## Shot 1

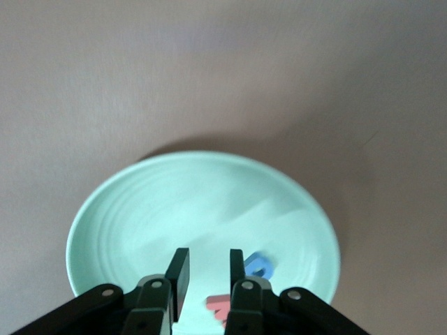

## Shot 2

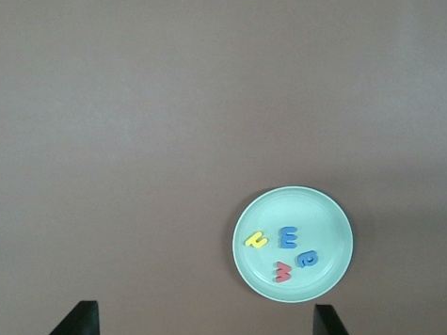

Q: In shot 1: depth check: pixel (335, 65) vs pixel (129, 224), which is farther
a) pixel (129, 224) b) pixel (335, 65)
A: a
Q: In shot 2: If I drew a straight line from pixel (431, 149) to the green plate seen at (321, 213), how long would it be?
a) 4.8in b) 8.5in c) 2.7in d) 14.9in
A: b
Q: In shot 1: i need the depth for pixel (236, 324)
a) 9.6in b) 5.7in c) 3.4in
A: c
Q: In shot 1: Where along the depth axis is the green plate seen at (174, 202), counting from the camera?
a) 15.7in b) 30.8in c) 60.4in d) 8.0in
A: d
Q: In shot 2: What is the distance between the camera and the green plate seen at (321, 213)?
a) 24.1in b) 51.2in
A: a
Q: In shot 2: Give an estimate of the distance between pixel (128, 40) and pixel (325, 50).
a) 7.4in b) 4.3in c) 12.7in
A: c
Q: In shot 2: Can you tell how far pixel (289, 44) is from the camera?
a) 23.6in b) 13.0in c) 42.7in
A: a
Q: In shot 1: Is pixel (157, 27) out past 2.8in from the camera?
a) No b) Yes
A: b
